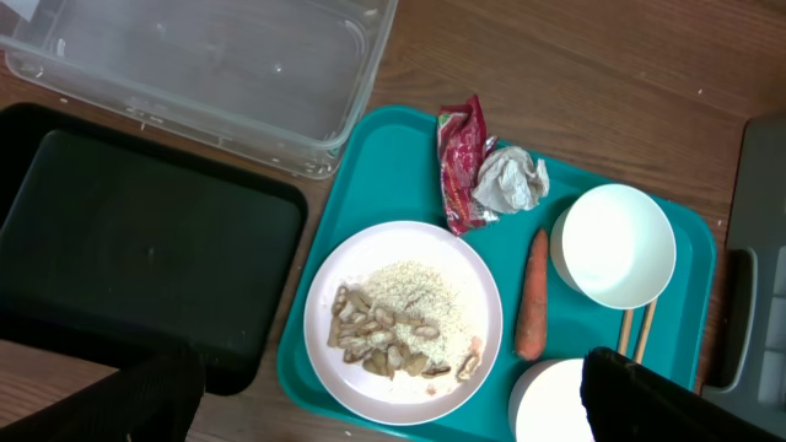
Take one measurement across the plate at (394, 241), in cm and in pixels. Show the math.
Physical size ~ 18.6 cm
Opposite edges: (305, 323), (501, 323)
Apparent size = 501 - 305 = 196 px
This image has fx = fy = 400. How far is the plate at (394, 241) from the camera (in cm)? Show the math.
Depth = focal length * physical size / apparent size = 400 * 18.6 / 196 = 38.0 cm
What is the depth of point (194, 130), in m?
0.38
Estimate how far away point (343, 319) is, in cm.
37.5
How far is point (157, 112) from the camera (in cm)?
35.2
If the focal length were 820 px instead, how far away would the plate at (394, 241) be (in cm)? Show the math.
Depth = focal length * physical size / apparent size = 820 * 18.6 / 196 = 77.8 cm
